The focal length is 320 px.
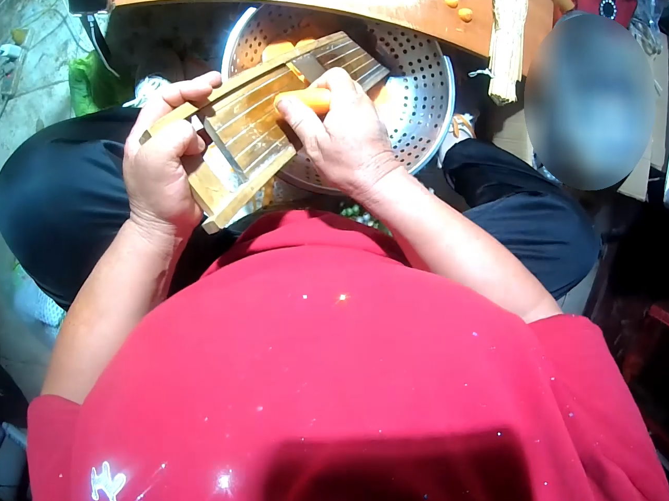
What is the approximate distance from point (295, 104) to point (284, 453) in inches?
10.27

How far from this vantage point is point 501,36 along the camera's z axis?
354mm

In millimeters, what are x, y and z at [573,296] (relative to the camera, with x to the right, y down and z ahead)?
(1031, 199, 1094)

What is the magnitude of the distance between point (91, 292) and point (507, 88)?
562 mm

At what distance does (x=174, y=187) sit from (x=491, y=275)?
0.844ft

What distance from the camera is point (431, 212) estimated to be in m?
0.267

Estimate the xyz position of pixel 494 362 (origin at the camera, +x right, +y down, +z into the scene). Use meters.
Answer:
(0.086, 0.061, 0.151)

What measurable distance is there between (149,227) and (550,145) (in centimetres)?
88.0

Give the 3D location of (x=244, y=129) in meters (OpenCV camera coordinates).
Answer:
(-0.079, -0.105, 0.257)

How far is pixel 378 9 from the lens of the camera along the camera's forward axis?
0.345 metres

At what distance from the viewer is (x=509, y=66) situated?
36.7 centimetres

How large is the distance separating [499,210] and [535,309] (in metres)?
0.159

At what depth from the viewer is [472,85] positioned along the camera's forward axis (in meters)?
0.610

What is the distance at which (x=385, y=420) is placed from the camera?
13.1 cm

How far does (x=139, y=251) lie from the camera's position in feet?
0.681

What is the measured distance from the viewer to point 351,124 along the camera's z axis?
0.822ft

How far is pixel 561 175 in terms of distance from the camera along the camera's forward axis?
0.656 meters

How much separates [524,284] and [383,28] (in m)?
0.462
